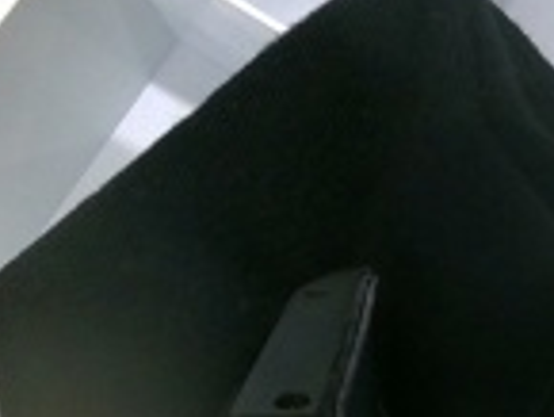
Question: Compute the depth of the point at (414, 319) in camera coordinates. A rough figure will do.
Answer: 10cm

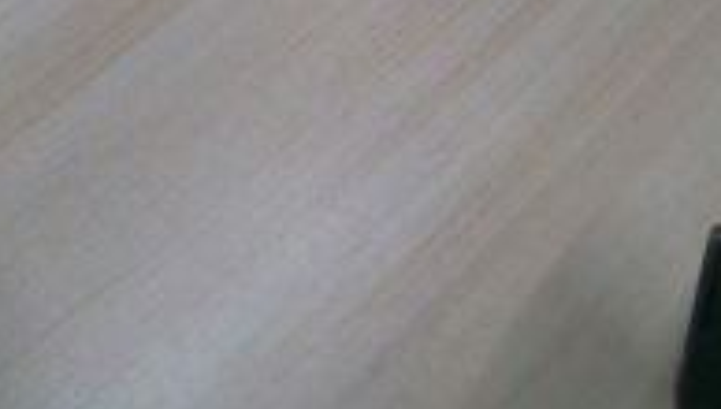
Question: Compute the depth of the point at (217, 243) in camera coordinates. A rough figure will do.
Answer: 11cm

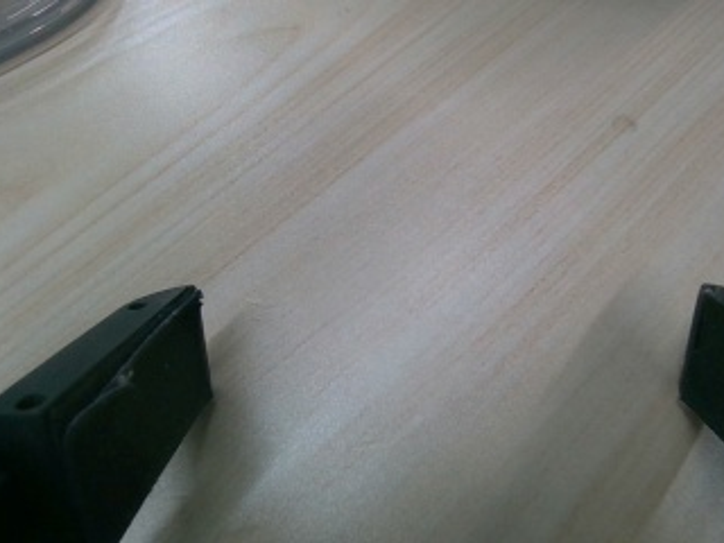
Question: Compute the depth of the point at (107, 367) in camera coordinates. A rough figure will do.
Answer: 6cm

